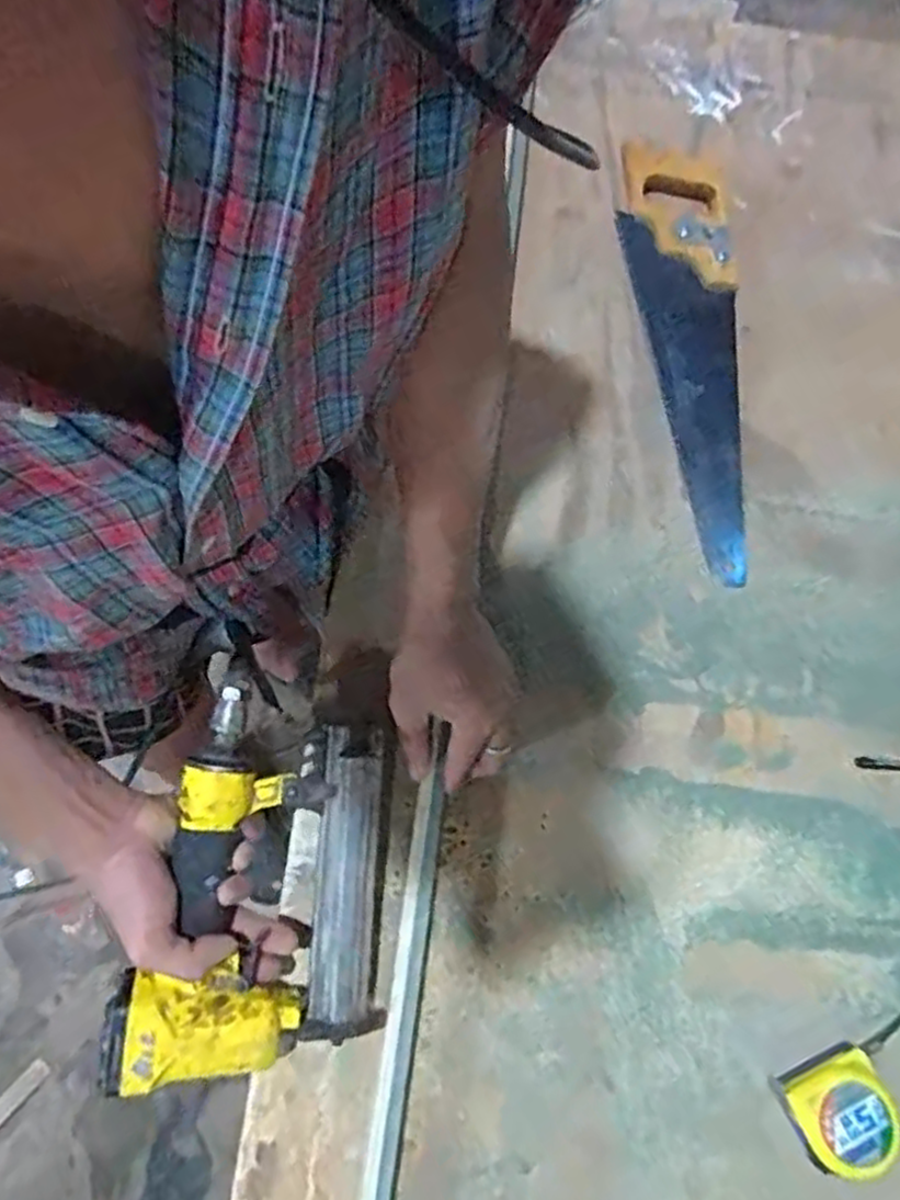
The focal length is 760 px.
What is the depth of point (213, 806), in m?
0.479
